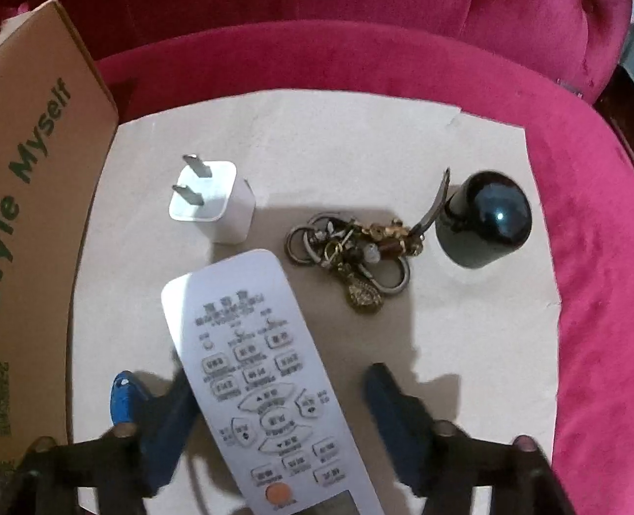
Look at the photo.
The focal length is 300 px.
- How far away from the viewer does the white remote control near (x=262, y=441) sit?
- about 91mm
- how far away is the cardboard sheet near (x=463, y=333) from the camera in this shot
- about 127mm
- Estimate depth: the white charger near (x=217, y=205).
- about 113mm
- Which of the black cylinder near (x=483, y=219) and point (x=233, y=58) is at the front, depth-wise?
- the black cylinder near (x=483, y=219)
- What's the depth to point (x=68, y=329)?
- about 121mm
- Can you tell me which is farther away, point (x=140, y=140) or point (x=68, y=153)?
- point (x=140, y=140)
